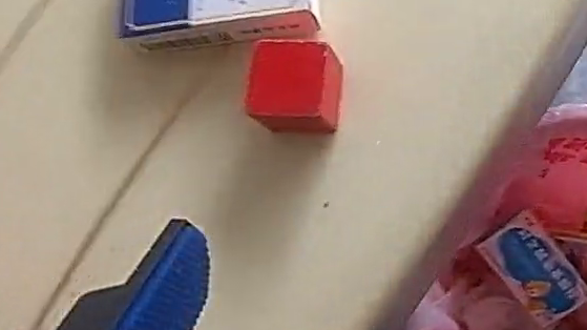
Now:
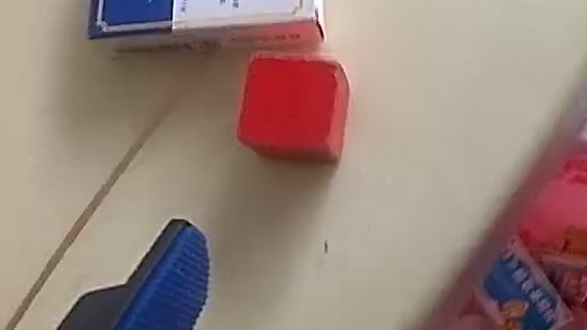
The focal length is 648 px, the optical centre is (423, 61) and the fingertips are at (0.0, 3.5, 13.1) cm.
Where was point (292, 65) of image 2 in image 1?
[289, 48]
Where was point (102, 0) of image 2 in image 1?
[130, 5]
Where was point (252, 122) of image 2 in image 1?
[257, 99]
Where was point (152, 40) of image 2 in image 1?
[174, 36]
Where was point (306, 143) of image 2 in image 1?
[302, 114]
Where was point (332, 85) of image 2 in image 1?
[322, 63]
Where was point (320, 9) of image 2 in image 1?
[314, 2]
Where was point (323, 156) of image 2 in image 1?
[320, 125]
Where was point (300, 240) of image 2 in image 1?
[303, 202]
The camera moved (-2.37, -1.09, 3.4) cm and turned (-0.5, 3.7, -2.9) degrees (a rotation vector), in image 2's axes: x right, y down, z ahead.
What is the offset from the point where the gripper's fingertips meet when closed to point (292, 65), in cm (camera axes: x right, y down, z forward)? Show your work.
Same point in image 1: (289, 48)
Lens distortion: small
Without the rotation = (289, 48) rotated by (0.5, -3.7, 2.9) degrees = (246, 34)
Shift in x = 246 - 292 = -46 px
Pixels from centre = 246 - 423 = -177 px
Depth = (focal length · move right - pixels from centre · move ahead) / shift = (648 · (-2.37) - (-177) · 3.4) / (-46) = (-1535.76 - (-601.8)) / (-46) = -933.96 / (-46) = 20.3 cm
Right of the camera = (x - centre x) · depth / focal length = (292 - 423) · 20.3 / 648 = -4.1 cm
Down from the camera = (y - centre y) · depth / focal length = (65 - 61) · 20.3 / 648 = 0.1 cm
Offset = (right, down, depth) - fingertips = (-4.1, 0.1, 20.3) - (0.0, 3.5, 13.1) = (-4.1, -3.4, 7.2) cm
Would the fingertips close on that exact spot? no
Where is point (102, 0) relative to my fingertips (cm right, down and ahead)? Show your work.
Same point in image 1: (130, 5)
Lens distortion: too large to triangulate
Depth by eye ≈ 21.3 cm
Right of the camera ≈ -11.6 cm
Down from the camera ≈ -2.2 cm
Offset = (right, down, depth) - fingertips = (-11.6, -2.2, 21.3) - (0.0, 3.5, 13.1) = (-11.6, -5.7, 8.2) cm
Would the fingertips close on that exact spot? no
